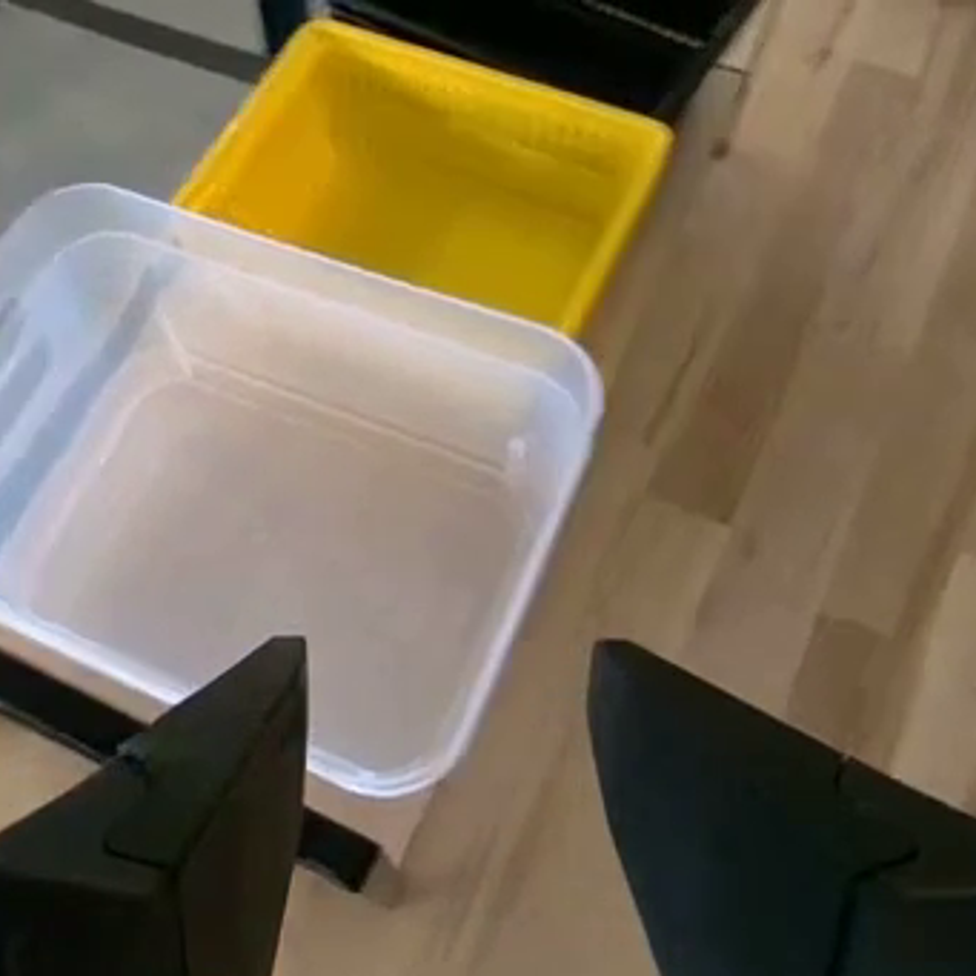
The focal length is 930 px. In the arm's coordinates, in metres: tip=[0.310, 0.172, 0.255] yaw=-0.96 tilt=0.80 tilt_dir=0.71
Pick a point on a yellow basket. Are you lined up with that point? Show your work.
Yellow basket: pixel (404, 158)
Spot straight below the gripper: (478, 877)
Error right in the image ≈ -0.020 m
Error up in the image ≈ 0.299 m
Image right, in the arm's axes = (cos(yaw), sin(yaw)) = (cos(-0.96), sin(-0.96)) = (0.574, -0.819)
Image up, in the arm's axes = (-sin(yaw), cos(yaw)) = (0.819, 0.574)
Move = error right * image right + error up * image up = -0.020 * (0.574, -0.819) + 0.299 * (0.819, 0.574) = (0.233, 0.188) m
Goal = tip + move = (0.310, 0.172) + (0.233, 0.188) = (0.543, 0.360) m
Distance to move = sqrt(0.233^2 + 0.188^2) = 0.299 m
Lined up (within 0.02 m)? 0.299 >= 0.02, so no
